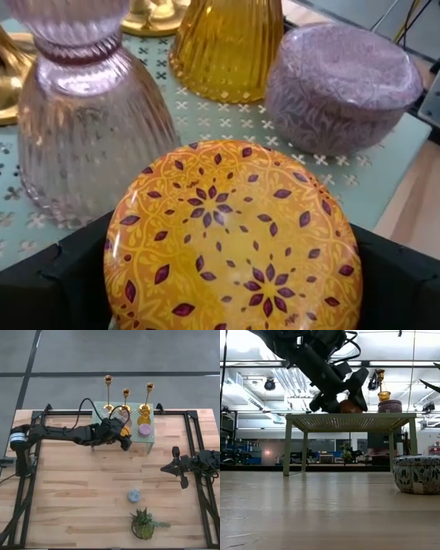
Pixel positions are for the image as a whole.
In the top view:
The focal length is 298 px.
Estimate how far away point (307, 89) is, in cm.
12.1
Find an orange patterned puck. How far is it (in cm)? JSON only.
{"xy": [234, 243], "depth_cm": 6.4}
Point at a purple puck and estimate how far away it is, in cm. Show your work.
Position in the image: (345, 87)
Endpoints: (272, 68), (402, 115)
Apparent size = √((402 − 272)² + (115 − 68)²) = 138 px
Physical size ≈ 5.7 cm
Depth = focal length × physical size ÷ apparent size = 298 × 5.7 ÷ 138 = 12.3 cm
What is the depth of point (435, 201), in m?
0.335
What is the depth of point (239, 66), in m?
0.158
